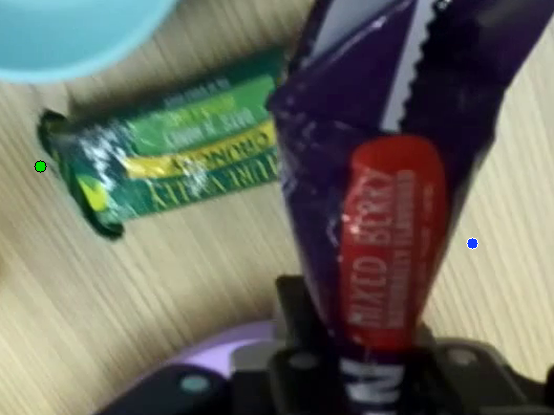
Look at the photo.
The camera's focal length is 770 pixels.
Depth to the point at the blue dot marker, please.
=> ~11.8 inches.
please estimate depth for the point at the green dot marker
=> ~11.7 inches.
